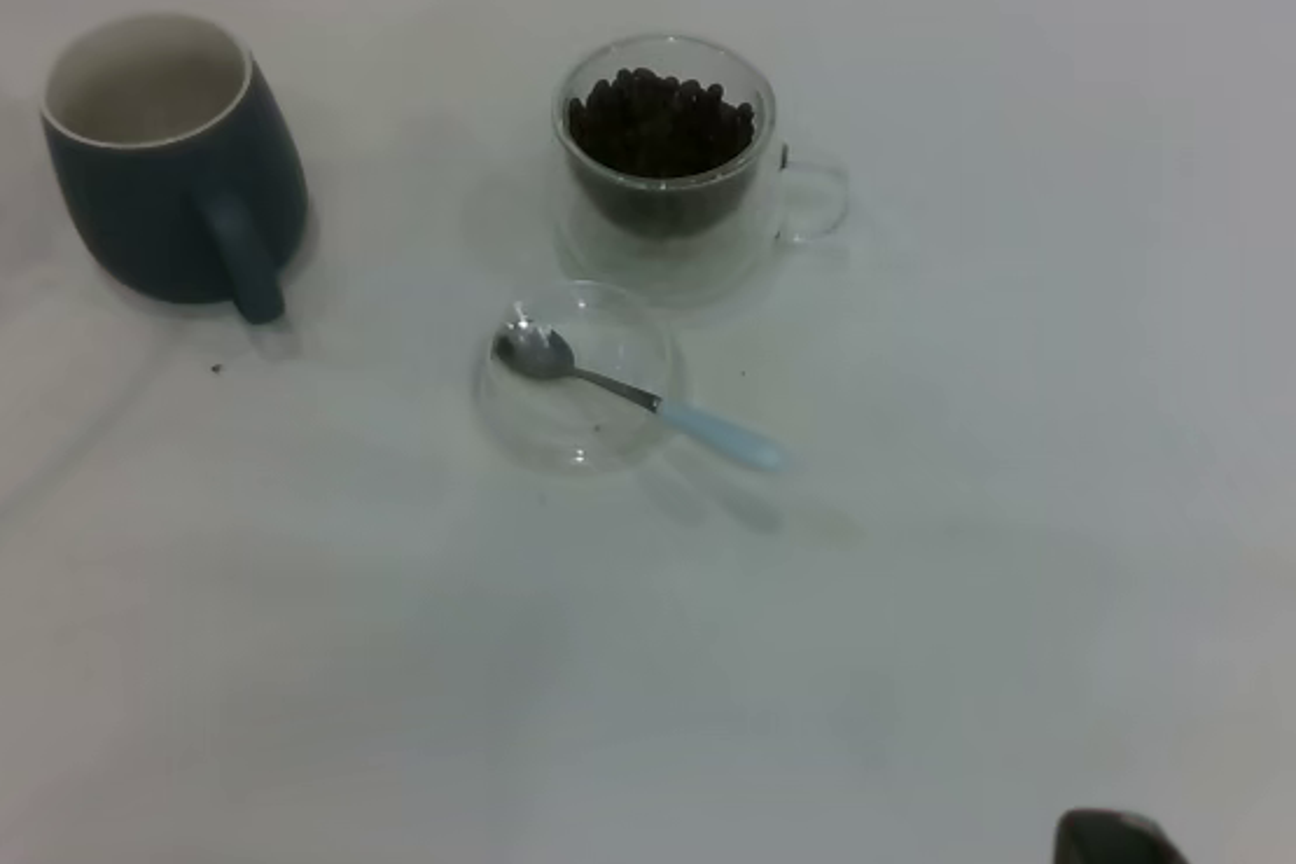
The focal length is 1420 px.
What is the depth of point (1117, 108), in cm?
66.5
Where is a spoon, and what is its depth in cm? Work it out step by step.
Location: (526, 346)
Opposite edges: (499, 335), (784, 464)
Size in pixels = sqrt((784 - 499)**2 + (464 - 335)**2) = 313 px
Physical size ~ 12.9 cm
Depth = focal length * physical size / size in pixels = 1420 * 12.9 / 313 = 58.5 cm
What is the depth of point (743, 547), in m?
0.54
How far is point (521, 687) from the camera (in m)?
0.51
